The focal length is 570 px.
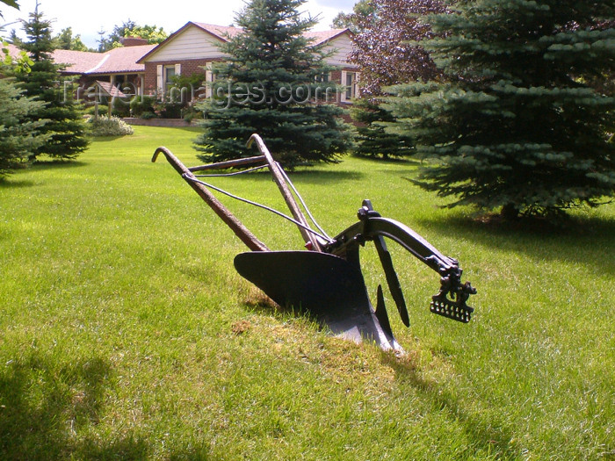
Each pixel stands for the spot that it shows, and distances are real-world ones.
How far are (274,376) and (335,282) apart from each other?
78 cm

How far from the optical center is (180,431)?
2459 mm

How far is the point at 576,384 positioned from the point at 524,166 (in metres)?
4.57

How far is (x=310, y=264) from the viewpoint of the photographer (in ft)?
11.4

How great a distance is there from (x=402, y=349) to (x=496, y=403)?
2.22 ft

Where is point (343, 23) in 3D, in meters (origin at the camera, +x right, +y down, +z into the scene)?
(4.16, -24.26, 66.94)

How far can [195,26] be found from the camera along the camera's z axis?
31797 millimetres

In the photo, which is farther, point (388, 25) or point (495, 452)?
point (388, 25)

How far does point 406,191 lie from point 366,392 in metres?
7.95

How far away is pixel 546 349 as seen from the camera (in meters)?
3.43

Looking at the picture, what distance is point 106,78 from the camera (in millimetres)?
39312

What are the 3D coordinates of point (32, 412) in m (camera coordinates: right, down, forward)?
(-1.20, 0.79, 2.49)

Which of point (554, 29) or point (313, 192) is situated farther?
point (313, 192)

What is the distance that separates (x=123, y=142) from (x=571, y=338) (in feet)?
68.1

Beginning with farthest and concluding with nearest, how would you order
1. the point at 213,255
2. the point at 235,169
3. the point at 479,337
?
the point at 235,169, the point at 213,255, the point at 479,337

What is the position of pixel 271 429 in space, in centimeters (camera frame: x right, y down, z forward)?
(-16, 89, 254)

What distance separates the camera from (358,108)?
20.3m

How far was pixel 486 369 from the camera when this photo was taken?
314cm

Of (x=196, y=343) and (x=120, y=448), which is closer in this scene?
(x=120, y=448)

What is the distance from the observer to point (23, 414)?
247cm

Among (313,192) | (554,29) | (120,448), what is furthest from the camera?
(313,192)

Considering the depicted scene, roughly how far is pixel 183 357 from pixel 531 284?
3.13m

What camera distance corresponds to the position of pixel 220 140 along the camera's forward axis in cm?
1332
